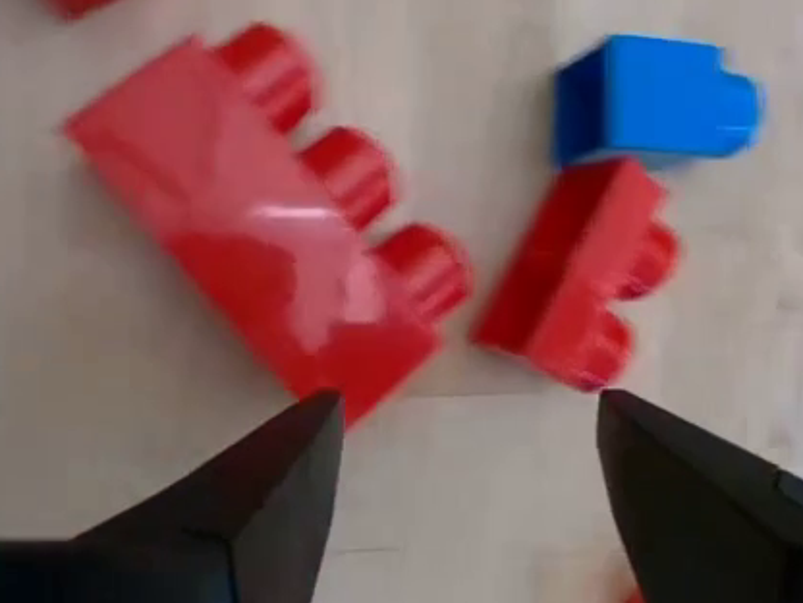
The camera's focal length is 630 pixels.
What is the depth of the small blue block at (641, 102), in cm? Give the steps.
Real size ~ 6.3 cm
Endpoints: (554, 102), (763, 102)
Size in the image = 763 - 554 = 209 px
Depth = focal length * real size / size in the image = 630 * 6.3 / 209 = 19.0 cm
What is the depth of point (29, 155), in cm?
16.0
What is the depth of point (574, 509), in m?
0.208
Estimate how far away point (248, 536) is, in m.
0.062
